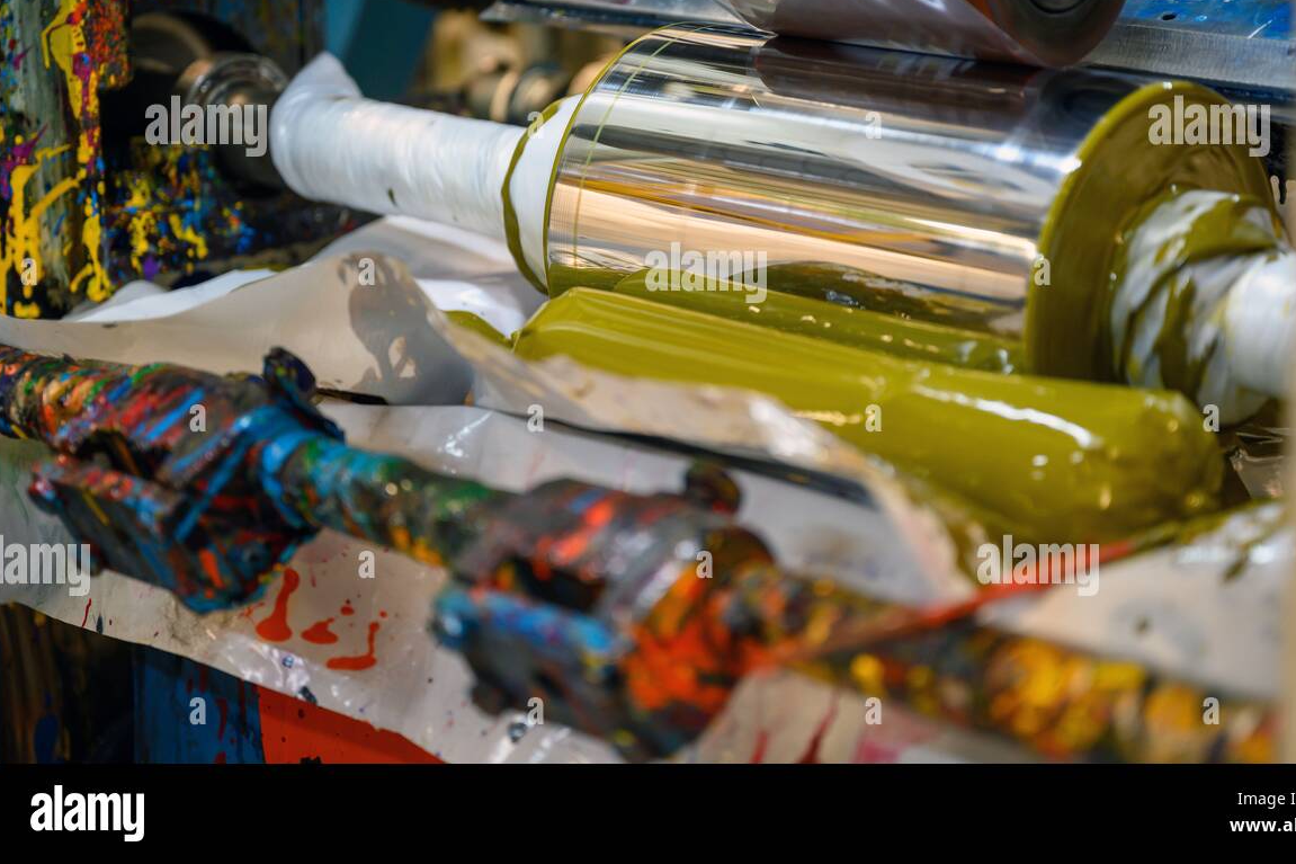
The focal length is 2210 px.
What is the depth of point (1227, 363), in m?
1.25
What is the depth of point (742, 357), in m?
1.26
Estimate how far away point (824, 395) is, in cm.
123.6
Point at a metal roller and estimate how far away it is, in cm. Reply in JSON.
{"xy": [881, 181], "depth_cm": 131.1}
